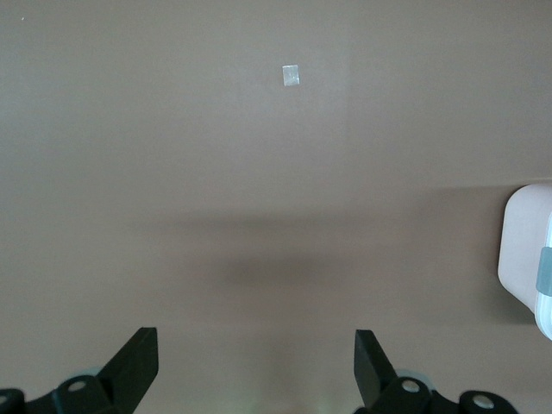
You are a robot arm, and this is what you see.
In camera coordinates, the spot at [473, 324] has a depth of 0.616 metres.
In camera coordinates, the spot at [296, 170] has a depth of 0.560 metres.
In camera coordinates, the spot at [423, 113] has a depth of 0.537 metres.
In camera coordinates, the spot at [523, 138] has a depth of 0.544 metres.
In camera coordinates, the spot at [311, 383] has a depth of 0.648 metres.
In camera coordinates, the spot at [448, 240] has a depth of 0.582 metres.
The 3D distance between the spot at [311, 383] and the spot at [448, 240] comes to 0.374 metres.
